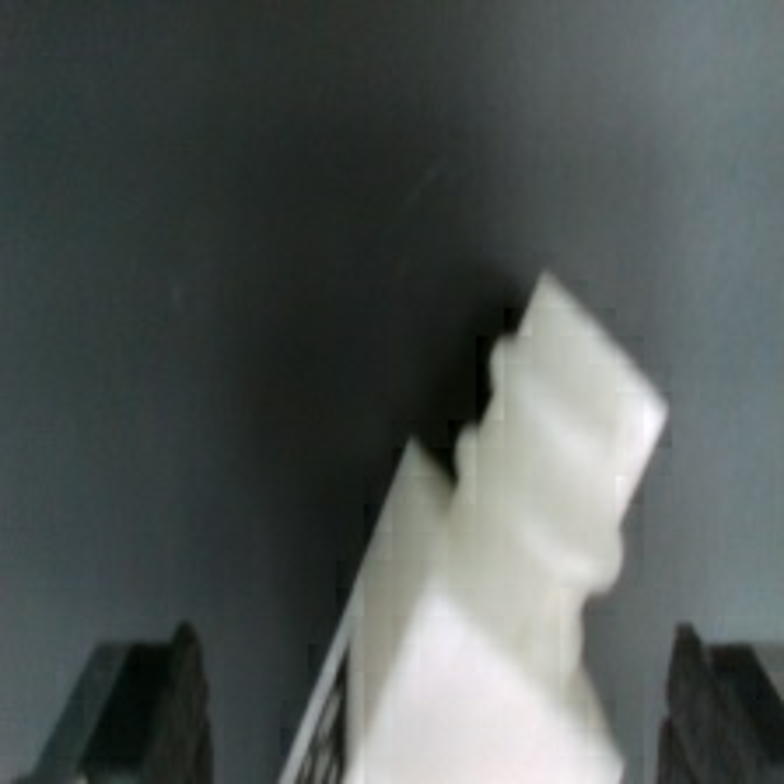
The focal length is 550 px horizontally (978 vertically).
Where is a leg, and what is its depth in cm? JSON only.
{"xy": [491, 561], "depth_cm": 7.2}
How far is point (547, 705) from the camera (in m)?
0.07
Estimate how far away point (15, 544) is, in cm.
9.5
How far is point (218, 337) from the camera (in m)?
0.09
